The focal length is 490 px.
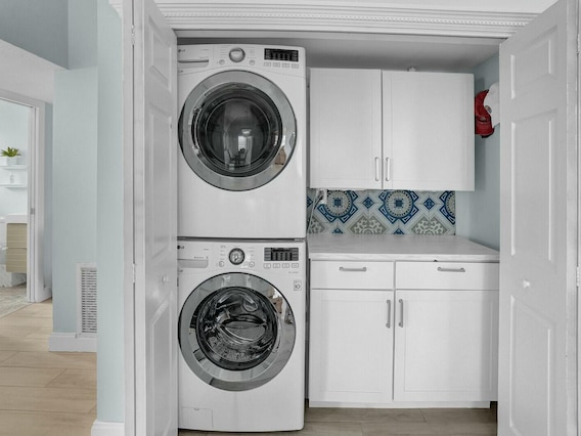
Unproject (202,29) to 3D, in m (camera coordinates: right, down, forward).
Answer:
(-0.40, -0.86, 2.23)

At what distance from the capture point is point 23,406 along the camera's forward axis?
2689 mm

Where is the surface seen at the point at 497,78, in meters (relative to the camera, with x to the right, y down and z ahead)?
(1.16, -0.78, 2.72)

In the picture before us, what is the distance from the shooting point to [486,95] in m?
2.78

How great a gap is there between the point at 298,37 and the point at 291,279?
1.18 m

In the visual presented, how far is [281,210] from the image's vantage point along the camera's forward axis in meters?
2.34

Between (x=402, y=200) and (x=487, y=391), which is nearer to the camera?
(x=487, y=391)

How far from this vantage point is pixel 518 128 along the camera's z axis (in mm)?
2002

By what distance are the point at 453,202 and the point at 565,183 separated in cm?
161

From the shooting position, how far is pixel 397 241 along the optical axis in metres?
2.94

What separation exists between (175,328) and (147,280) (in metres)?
0.67

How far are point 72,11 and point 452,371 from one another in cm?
355

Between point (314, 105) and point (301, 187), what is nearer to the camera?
point (301, 187)

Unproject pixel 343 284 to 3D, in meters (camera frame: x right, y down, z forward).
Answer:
(0.27, 0.34, 2.49)

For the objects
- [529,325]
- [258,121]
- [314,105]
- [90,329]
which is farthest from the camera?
[90,329]

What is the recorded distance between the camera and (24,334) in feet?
12.8

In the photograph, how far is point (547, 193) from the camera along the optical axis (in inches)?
69.7

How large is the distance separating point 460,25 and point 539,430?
1727mm

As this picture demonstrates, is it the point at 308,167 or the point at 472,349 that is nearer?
the point at 472,349

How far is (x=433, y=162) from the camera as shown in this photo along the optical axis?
9.31ft

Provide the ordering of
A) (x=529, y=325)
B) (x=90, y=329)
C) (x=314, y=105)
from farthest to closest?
(x=90, y=329) > (x=314, y=105) > (x=529, y=325)

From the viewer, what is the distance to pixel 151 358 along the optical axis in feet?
5.97

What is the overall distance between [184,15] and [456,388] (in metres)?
2.26
